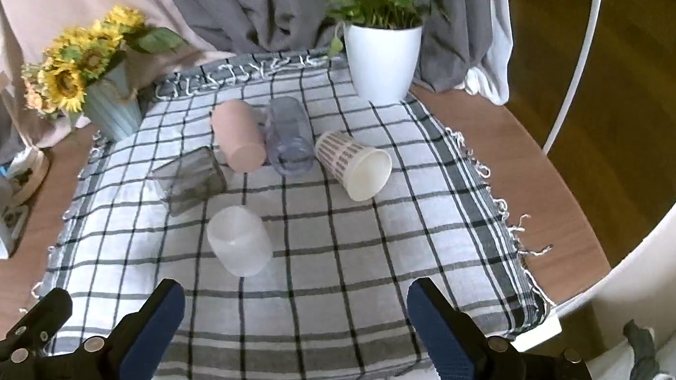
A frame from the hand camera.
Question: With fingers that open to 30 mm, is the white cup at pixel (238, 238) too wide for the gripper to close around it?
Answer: yes

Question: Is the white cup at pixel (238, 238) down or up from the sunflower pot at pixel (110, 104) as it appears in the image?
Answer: down

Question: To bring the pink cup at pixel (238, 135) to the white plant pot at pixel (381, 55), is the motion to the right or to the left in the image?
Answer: right

